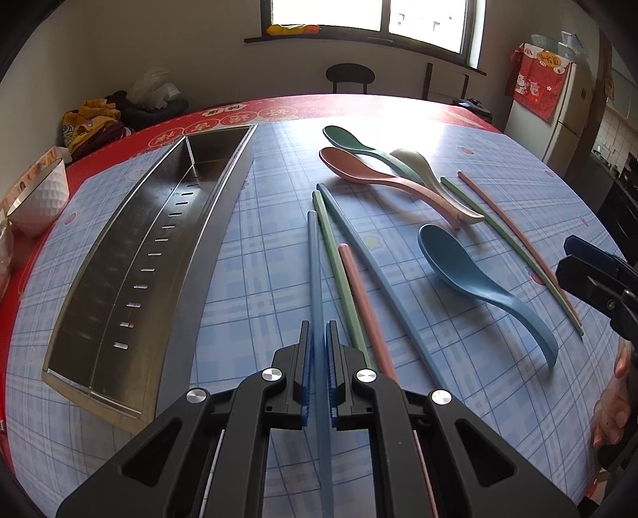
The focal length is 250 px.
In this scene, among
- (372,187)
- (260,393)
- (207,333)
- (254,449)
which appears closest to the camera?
(254,449)

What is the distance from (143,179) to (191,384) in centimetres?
17.8

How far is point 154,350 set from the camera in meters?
0.081

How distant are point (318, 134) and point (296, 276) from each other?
239 millimetres

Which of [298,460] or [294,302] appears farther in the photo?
[294,302]

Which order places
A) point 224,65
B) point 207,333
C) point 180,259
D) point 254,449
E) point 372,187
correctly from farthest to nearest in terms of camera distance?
point 224,65 → point 372,187 → point 180,259 → point 207,333 → point 254,449

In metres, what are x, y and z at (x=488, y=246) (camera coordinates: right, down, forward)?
(0.149, -0.016, 0.177)

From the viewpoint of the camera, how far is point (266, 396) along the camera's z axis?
0.072 metres

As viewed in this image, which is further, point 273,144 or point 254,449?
point 273,144

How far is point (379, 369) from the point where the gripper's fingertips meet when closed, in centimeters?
4.1

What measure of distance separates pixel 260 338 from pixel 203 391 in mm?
61

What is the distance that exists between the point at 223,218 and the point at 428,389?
6.86 inches

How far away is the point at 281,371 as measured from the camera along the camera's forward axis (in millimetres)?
82

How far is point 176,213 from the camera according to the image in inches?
7.79

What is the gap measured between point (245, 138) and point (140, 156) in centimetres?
25.1

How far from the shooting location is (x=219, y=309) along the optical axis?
0.140 m

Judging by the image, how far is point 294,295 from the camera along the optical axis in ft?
0.484

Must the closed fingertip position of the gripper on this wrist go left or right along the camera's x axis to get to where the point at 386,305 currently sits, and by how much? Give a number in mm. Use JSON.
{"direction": "right", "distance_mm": 42}

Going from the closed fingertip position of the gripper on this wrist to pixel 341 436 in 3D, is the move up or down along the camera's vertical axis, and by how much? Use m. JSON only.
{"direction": "down", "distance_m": 0.047}

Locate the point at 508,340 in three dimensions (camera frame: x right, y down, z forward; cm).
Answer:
(12.9, 5.1, 12.3)

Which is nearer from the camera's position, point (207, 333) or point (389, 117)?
point (207, 333)

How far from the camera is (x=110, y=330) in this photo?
122mm

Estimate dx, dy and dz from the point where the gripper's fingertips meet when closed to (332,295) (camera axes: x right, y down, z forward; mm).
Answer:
(10, -16, 17)

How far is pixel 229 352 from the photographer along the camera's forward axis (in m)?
0.123

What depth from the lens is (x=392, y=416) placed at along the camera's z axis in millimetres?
60

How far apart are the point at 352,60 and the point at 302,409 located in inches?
56.01

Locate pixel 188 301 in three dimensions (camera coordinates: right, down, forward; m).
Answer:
(-0.065, 0.018, 0.111)
